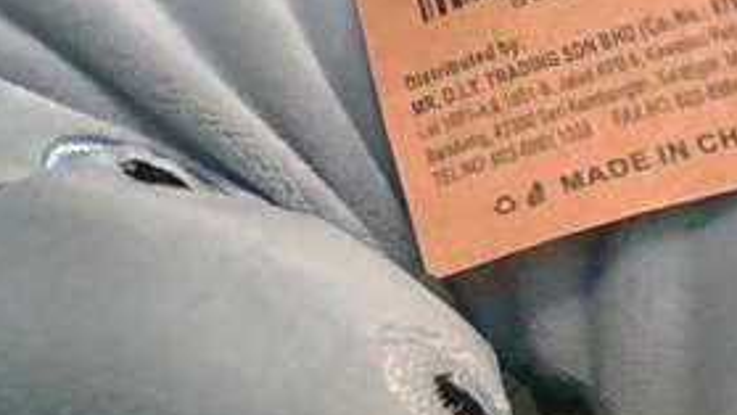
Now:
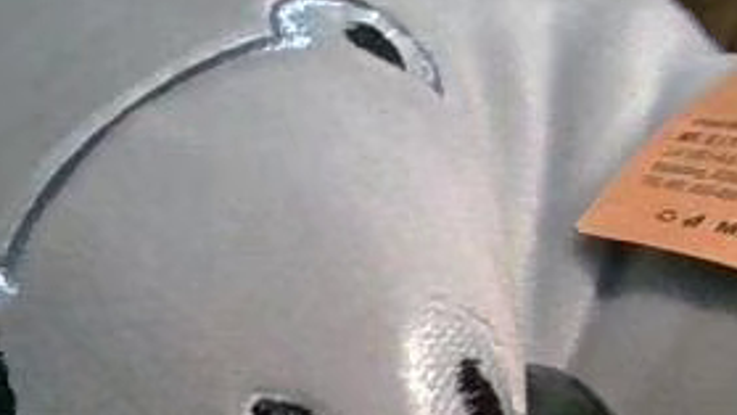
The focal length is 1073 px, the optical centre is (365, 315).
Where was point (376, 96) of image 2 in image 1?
moved
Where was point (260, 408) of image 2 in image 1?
moved
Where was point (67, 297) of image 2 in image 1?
moved
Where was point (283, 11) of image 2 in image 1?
moved
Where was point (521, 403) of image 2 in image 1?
on the gripper
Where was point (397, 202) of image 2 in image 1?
moved
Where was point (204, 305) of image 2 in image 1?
moved
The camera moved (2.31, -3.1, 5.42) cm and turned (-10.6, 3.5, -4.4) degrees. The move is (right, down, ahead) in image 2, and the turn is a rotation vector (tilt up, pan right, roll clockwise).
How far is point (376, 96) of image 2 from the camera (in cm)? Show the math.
Same point in image 1: it moved, so can't triangulate
Depth by eye ≈ 8.3 cm
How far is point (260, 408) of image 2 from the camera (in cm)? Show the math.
Same point in image 1: it moved, so can't triangulate
Depth by eye ≈ 6.8 cm
